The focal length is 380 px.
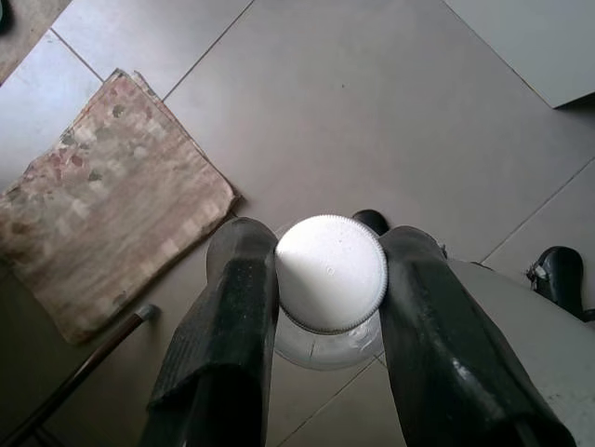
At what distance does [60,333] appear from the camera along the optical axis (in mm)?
709

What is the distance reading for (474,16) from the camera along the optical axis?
0.58m

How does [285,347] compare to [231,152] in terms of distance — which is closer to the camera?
[285,347]

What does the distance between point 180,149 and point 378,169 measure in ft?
1.14

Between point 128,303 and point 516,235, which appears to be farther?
point 128,303

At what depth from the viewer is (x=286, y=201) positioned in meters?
0.66

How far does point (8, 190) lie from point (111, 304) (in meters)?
0.28

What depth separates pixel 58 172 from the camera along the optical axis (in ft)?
2.25

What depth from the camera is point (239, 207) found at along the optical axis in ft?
2.19

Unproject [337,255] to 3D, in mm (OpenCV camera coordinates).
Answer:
(8, 8, 85)

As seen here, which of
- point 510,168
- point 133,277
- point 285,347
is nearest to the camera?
point 285,347

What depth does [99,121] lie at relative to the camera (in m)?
0.67

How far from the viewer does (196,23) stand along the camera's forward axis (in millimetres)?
651

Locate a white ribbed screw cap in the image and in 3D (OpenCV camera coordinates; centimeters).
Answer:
(329,275), at (0.6, 1.2, 8.3)

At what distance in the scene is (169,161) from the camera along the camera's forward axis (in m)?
0.67

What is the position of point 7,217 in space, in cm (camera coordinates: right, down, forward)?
(-54.3, -0.7, 69.5)

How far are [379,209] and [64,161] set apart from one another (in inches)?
22.54

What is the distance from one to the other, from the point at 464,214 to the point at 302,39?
15.77 inches
